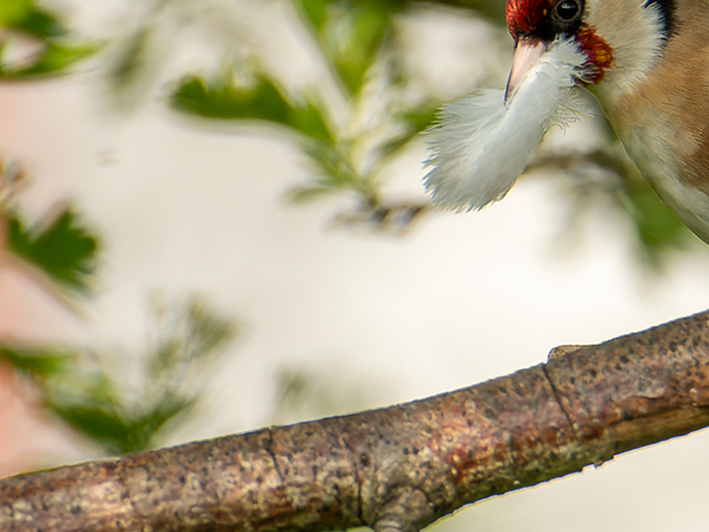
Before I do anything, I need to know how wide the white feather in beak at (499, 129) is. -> Somewhere near 1.3cm.
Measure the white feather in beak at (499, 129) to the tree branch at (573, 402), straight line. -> It comes to 4.4cm.
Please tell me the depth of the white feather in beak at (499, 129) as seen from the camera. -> Maybe 25.5cm.
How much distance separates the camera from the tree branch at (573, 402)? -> 23.5cm, roughly.
